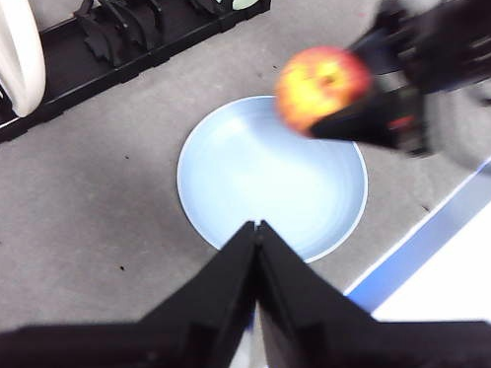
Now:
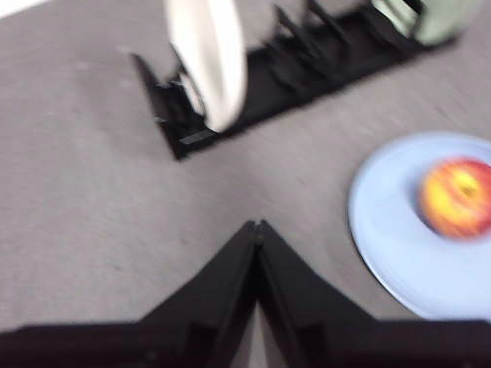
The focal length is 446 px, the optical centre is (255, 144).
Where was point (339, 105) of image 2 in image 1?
[162, 75]
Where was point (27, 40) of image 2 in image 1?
out of view
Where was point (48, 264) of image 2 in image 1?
out of view
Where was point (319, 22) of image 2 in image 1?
out of view
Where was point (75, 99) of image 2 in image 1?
out of view
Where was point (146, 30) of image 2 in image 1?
out of view
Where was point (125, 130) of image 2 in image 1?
out of view
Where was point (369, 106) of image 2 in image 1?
[191, 73]
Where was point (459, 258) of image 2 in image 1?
[280, 208]
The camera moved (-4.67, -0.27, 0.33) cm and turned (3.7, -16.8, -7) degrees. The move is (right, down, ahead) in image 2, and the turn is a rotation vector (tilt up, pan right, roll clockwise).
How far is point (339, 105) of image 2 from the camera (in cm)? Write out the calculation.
In image 1: (162, 75)
Lens distortion: small
With the camera's turn undone = (162, 75) rotated by (-3.7, 16.8, 7) degrees = (301, 103)
Parallax in x = 301 − 339 = -38 px
Pixels from centre = 301 − 255 = 46 px
Depth = (focal length × move right − pixels from centre × move ahead) ÷ parallax = (446 × (-4.67) − 46 × 0.33) ÷ (-38) = (-2082.82 − 15.18) ÷ (-38) = -2098 ÷ (-38) = 55.2 cm
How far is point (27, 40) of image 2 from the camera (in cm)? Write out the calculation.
In image 1: out of view, so can't triangulate
Depth ≈ 72.0 cm
